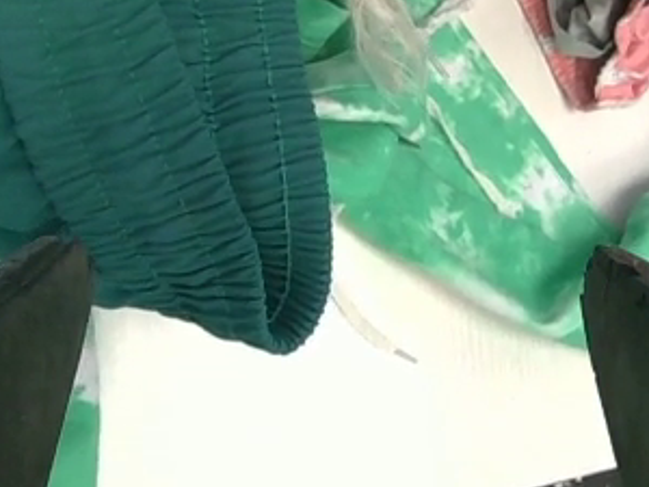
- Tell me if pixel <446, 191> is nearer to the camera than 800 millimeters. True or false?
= true
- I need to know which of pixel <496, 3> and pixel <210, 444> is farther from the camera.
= pixel <496, 3>
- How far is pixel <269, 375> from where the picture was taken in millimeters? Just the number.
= 373
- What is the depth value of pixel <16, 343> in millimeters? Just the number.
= 119
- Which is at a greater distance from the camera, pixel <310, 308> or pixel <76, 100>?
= pixel <310, 308>
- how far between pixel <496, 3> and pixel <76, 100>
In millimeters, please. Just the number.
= 283
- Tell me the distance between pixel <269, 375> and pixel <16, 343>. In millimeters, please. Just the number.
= 258
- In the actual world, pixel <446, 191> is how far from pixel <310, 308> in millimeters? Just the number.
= 168
